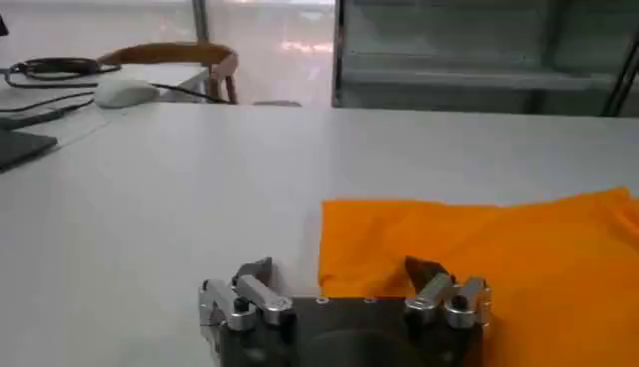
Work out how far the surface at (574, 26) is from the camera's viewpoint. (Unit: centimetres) ~131.5 centimetres
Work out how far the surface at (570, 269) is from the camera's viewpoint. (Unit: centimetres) ~22.0 centimetres
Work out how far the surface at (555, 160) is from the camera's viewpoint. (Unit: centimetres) ~39.4 centimetres
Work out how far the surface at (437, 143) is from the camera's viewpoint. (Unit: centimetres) ~43.3 centimetres
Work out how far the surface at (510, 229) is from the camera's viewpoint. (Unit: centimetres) ~25.8 centimetres
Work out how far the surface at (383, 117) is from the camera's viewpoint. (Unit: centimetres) ~53.0 centimetres
